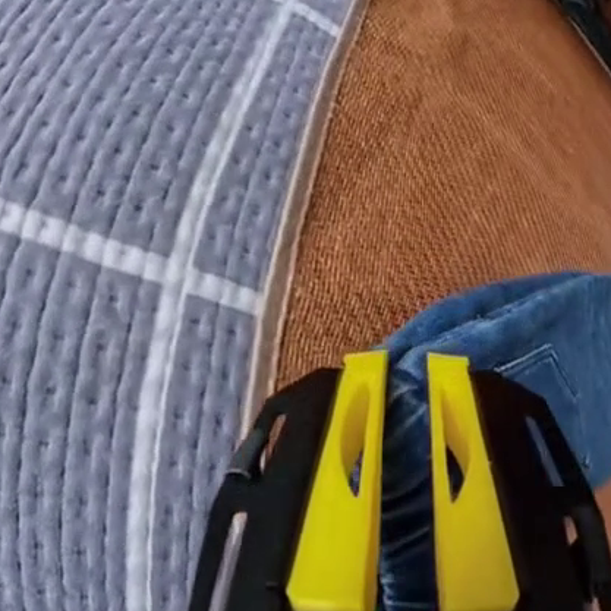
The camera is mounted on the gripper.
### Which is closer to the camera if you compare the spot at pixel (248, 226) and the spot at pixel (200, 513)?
The spot at pixel (200, 513).

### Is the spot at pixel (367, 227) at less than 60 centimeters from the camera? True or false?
True.

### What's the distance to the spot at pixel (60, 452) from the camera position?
19.9 centimeters.

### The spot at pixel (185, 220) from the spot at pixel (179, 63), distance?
11.7 centimeters.

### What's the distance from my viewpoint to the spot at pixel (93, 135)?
23.0 centimeters.

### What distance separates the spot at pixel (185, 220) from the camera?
25.5 centimeters.

